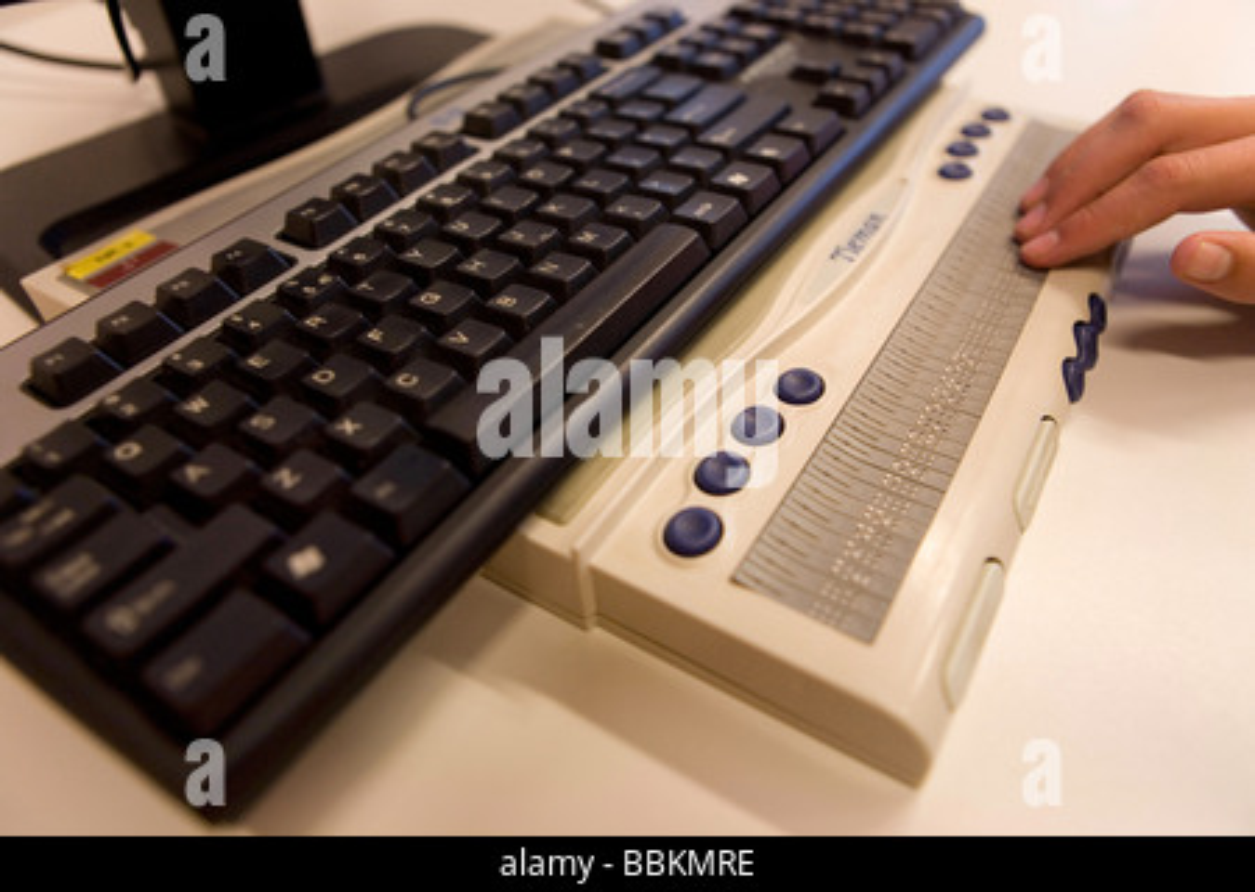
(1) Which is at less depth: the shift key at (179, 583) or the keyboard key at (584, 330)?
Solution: shift key
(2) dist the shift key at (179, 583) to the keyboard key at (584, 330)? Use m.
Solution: 0.100
